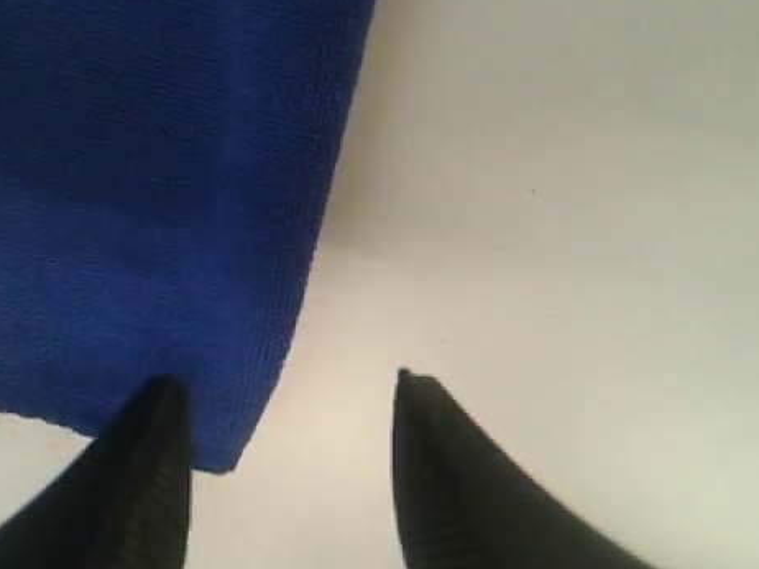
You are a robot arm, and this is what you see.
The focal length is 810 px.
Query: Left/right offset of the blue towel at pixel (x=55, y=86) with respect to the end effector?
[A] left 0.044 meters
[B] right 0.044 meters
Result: [A]
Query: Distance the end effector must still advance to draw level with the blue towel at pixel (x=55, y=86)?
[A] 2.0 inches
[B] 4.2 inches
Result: [A]
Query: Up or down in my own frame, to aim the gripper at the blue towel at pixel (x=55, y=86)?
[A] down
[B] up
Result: [B]
